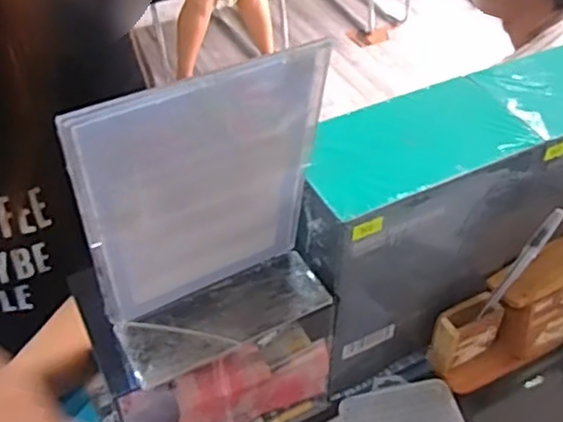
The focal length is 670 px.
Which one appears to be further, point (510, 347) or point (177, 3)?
point (177, 3)

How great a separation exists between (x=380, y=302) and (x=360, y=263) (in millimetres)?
66

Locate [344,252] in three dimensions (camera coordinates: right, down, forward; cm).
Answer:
(3.9, 2.6, 42.0)

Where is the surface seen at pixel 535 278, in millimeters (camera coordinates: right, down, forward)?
(196, 52, 511)

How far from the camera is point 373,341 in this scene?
50.6cm

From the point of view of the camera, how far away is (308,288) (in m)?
0.44

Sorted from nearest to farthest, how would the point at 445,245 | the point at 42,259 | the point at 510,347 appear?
the point at 445,245, the point at 510,347, the point at 42,259

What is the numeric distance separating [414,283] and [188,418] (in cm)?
18.8

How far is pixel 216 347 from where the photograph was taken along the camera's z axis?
404 millimetres

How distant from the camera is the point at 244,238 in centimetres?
41.8

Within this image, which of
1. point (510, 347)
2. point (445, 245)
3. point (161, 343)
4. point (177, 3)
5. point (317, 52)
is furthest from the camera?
point (177, 3)

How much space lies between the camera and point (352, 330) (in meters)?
0.48

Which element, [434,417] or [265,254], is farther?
[434,417]

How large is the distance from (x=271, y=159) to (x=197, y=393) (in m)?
0.17

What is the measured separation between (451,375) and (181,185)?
305mm

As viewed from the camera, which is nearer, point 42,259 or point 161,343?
point 161,343

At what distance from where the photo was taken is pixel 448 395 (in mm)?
527

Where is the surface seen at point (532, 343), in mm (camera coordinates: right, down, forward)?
(205, 109, 540)

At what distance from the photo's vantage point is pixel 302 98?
33.2 centimetres

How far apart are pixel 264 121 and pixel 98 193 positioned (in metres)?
0.09

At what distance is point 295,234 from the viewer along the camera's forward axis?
1.474ft

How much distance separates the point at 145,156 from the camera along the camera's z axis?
310 mm

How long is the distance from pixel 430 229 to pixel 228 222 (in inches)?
5.76
